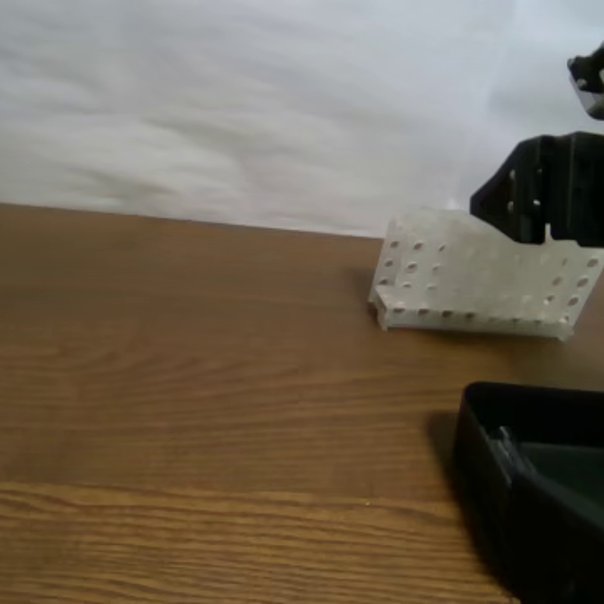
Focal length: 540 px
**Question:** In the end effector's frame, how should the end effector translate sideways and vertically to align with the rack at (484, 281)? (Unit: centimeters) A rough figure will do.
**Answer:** 20 right, 11 down

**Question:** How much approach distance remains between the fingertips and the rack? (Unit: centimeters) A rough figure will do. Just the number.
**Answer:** 36

